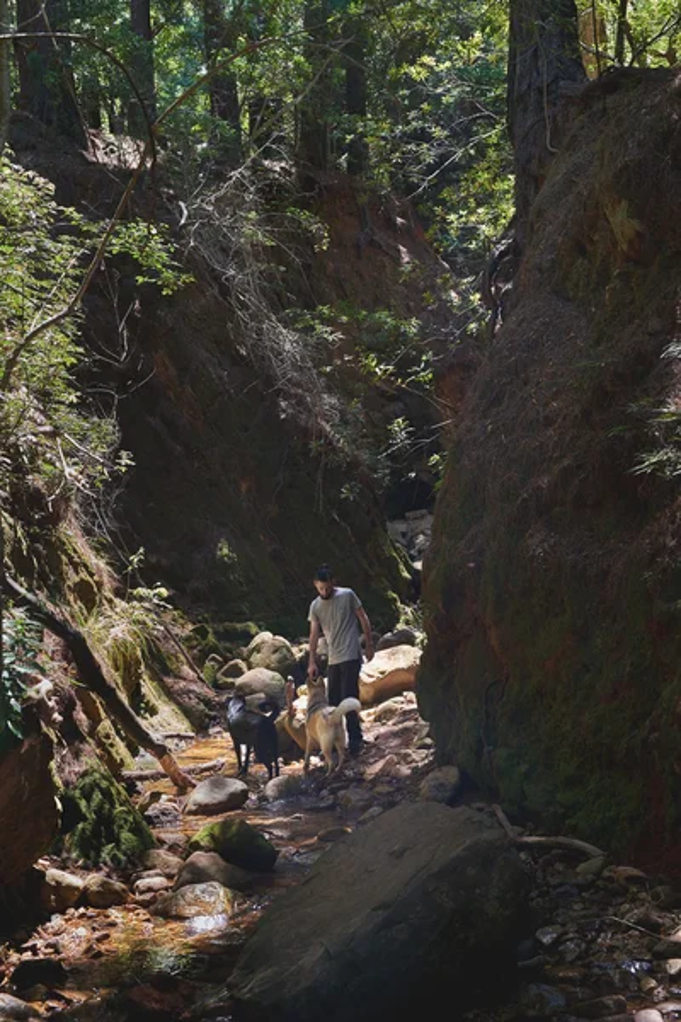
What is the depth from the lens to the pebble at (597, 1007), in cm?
456.2
